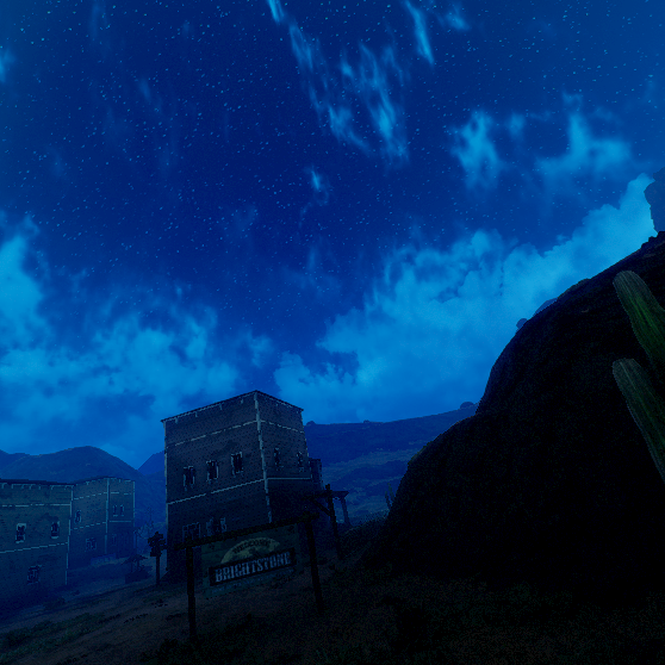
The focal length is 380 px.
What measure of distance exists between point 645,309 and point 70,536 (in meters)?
69.1

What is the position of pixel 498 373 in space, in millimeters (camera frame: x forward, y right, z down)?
(14075, 6189, 1583)

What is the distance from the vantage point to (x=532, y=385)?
8854 millimetres

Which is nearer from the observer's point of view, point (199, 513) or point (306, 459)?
point (199, 513)

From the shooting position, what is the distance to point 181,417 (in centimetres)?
2911

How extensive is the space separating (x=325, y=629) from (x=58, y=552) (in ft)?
155

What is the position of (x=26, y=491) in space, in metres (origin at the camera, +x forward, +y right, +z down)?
(38.79, -31.12, 16.34)

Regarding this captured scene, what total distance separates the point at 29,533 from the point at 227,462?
2770 cm

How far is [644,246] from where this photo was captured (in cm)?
1274

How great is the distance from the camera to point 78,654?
34.0 ft

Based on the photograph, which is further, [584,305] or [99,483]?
[99,483]

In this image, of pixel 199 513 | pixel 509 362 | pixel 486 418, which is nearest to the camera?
pixel 486 418

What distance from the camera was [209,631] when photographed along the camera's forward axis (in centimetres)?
977

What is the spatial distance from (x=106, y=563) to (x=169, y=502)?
31.7m

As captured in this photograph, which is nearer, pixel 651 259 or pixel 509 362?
pixel 651 259

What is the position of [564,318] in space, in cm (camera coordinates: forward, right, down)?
(971, 595, -32)

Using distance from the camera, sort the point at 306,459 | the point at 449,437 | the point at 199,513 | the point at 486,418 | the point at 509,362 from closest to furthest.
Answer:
the point at 486,418, the point at 449,437, the point at 509,362, the point at 199,513, the point at 306,459

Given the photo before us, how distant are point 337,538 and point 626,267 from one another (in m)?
14.6

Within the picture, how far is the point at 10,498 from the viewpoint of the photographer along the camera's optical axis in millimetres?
36952

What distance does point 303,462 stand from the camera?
31.6 meters

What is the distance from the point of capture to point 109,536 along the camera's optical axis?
53.3 metres

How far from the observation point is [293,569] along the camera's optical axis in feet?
30.1

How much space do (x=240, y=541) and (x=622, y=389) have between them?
8693 millimetres
